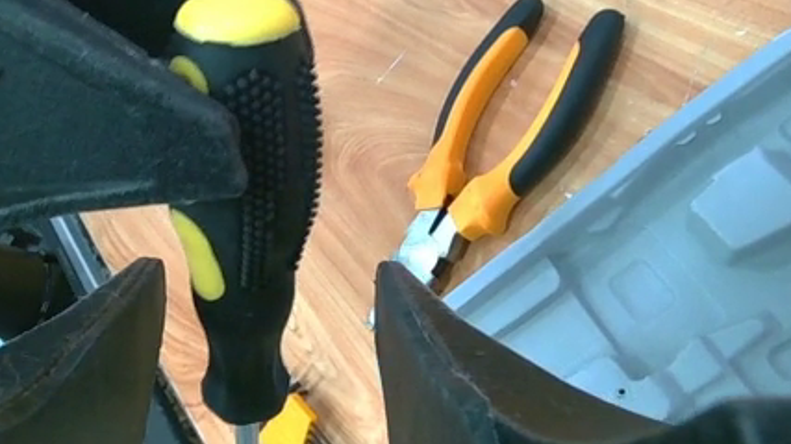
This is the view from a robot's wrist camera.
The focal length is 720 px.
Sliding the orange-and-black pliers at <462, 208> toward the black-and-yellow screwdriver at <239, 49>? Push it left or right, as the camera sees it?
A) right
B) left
B) left
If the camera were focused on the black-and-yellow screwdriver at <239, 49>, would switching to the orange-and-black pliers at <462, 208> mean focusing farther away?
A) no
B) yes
B) yes
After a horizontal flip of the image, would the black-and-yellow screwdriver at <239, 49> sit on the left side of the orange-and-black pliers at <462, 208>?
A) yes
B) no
B) no
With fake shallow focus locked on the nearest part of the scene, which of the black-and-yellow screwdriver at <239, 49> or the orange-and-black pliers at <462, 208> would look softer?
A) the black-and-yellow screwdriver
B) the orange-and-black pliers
B) the orange-and-black pliers
